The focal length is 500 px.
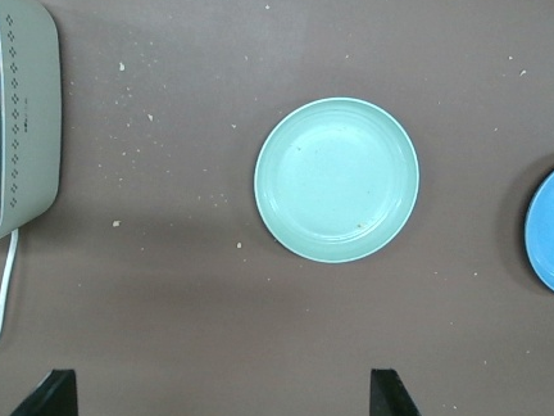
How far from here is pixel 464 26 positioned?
59.5 centimetres

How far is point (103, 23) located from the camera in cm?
54.8

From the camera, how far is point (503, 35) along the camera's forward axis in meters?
0.60

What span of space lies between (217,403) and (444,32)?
0.55m

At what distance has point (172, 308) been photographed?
62.4 centimetres

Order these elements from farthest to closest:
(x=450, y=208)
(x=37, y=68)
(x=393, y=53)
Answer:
(x=450, y=208), (x=393, y=53), (x=37, y=68)

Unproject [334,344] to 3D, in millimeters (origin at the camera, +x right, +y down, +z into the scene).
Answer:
(74, 178, 658)

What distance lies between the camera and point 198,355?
640 millimetres

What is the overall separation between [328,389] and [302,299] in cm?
13.3

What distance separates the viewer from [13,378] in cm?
61.8

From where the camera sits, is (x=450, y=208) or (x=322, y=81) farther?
(x=450, y=208)

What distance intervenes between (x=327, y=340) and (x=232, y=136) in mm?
291

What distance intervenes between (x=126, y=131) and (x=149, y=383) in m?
0.32

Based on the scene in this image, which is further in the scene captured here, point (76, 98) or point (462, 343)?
point (462, 343)

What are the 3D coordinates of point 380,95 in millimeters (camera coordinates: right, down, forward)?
(124, -136, 600)

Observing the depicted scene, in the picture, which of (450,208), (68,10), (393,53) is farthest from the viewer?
(450,208)

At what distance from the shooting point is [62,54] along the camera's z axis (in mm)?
549

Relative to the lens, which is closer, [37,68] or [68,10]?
[37,68]

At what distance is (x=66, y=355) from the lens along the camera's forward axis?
62.0cm

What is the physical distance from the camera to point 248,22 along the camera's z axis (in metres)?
0.57

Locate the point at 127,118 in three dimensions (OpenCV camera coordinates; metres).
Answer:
(-0.175, -0.104, 0.572)

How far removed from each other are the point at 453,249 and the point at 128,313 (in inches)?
16.57

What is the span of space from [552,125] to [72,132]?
58.8cm
